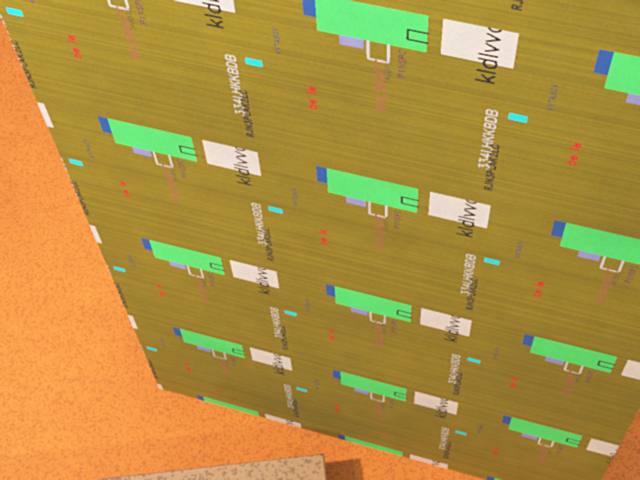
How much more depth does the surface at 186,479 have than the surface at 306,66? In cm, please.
18.4 centimetres
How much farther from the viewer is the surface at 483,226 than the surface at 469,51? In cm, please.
5.8 centimetres
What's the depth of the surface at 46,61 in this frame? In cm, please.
29.9 centimetres
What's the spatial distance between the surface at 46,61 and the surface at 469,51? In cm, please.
12.5 centimetres
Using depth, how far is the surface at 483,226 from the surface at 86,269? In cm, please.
28.7 centimetres
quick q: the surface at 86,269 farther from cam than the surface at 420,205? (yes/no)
yes
